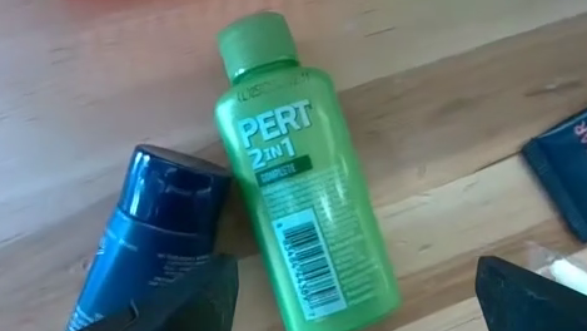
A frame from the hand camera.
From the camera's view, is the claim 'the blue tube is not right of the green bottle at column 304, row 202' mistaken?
No.

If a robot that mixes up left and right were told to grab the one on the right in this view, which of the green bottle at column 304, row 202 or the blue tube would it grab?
The blue tube.

